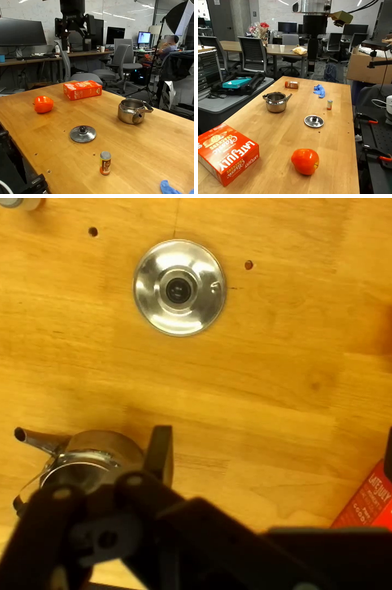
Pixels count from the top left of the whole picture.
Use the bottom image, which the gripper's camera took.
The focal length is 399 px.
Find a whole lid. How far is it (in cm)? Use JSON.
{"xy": [179, 317], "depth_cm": 40.7}
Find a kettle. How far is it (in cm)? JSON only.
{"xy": [109, 449], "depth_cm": 42.4}
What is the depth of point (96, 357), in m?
0.440
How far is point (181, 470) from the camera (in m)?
0.485
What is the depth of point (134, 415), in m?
0.462
